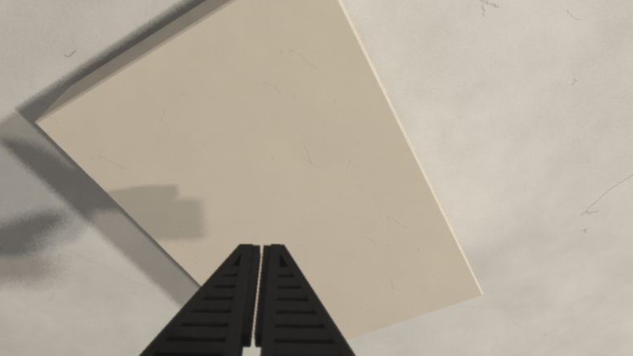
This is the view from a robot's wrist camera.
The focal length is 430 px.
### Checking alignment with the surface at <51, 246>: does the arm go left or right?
Left.

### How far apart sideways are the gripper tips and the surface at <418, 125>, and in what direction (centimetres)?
Right 6.2 cm.

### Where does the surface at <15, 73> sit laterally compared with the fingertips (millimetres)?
Left 106 mm.

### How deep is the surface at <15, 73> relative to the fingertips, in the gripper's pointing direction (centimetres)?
7.8 cm.

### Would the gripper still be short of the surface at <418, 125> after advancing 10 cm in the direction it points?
No.

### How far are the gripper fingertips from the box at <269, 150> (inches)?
1.9 in.

